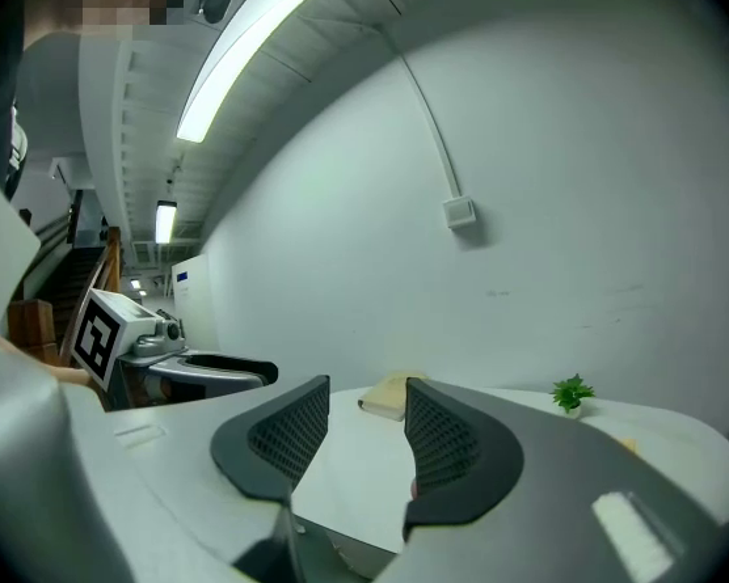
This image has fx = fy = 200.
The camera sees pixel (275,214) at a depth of 1.166 meters.
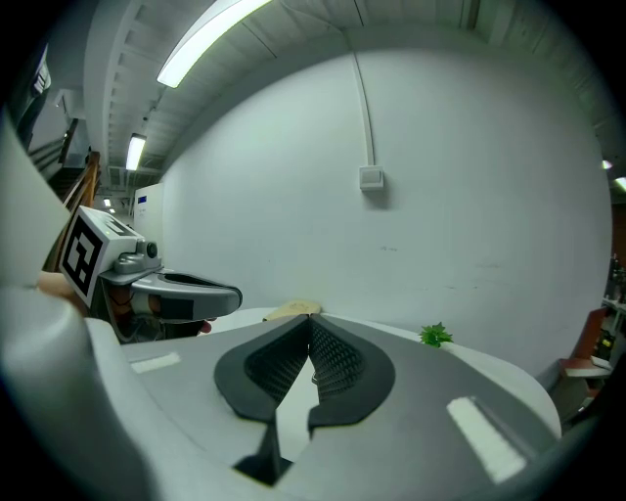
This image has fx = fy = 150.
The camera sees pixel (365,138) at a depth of 0.515 meters.
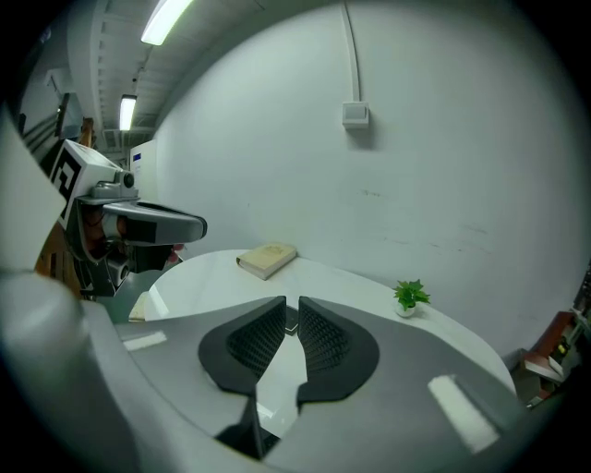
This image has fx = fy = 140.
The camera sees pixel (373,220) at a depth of 0.464 meters.
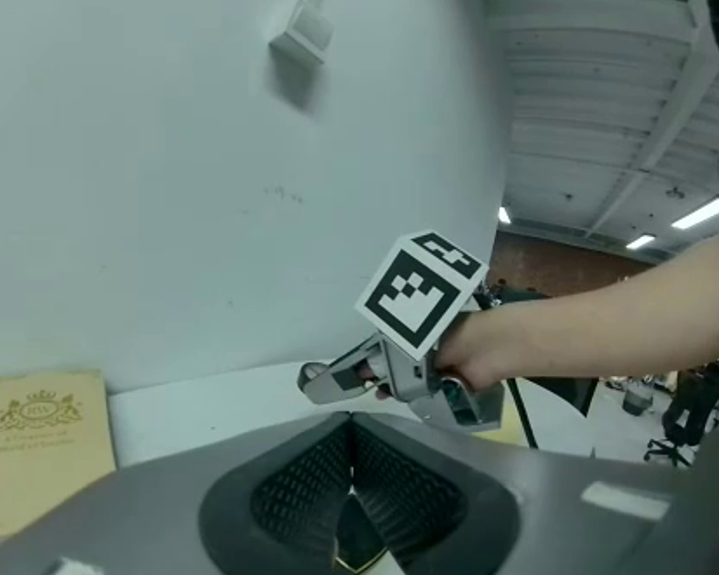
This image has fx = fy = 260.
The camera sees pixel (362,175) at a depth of 0.562 meters.
